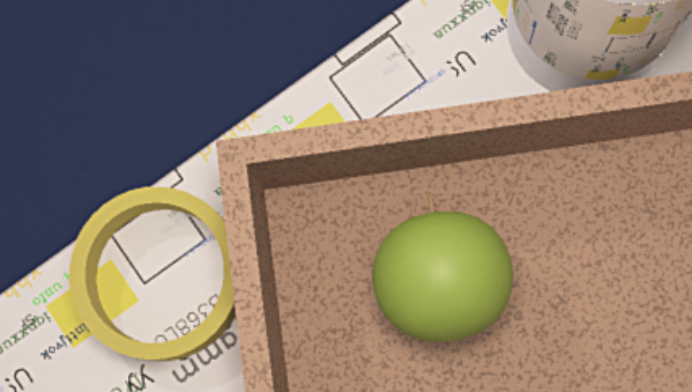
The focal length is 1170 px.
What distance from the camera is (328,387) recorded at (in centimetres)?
63.2

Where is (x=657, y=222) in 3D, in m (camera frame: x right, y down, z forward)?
(0.167, 0.014, 0.638)

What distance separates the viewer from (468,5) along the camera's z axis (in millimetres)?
669

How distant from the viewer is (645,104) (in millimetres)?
576

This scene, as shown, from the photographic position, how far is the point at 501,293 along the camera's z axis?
581mm

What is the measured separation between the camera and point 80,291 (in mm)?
628

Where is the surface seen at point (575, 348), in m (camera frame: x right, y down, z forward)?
(0.122, 0.081, 0.628)

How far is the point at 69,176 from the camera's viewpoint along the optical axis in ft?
4.49

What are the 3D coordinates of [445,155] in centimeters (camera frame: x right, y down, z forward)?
(5.3, -2.2, 62.7)

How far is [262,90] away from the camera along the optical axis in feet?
4.51

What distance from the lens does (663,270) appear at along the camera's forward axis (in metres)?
0.63

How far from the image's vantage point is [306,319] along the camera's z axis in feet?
2.10
